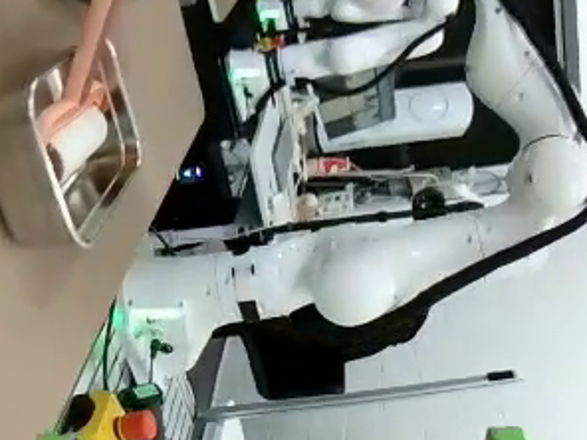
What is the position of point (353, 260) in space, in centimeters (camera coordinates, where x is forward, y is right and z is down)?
(96.9, 8.2, 5.5)

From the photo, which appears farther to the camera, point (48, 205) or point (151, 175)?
point (151, 175)

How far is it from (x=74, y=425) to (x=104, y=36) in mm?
495

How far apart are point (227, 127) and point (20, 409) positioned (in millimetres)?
1677

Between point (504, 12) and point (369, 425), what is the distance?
2.74 metres

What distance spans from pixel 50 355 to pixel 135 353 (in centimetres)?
51.1

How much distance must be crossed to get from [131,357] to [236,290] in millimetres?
184

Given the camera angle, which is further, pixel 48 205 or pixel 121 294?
pixel 121 294

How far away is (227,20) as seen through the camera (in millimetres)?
2107

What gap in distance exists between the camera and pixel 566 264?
13.697 feet

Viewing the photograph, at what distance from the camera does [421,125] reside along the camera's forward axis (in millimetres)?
4553

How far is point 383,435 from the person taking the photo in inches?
129.08

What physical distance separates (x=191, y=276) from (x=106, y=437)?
30.9 centimetres

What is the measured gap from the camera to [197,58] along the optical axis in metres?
1.98

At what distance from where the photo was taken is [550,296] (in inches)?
155.11

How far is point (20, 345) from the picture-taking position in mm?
479

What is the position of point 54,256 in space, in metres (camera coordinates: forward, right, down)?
(0.554, -0.191, 0.029)

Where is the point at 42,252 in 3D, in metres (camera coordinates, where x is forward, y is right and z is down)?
(0.536, -0.195, 0.025)

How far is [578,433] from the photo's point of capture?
3.00 meters

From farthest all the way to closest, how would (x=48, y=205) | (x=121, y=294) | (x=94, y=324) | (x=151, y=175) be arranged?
(x=121, y=294), (x=151, y=175), (x=94, y=324), (x=48, y=205)

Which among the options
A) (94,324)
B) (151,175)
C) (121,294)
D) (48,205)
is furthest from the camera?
(121,294)

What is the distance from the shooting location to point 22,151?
44.2cm
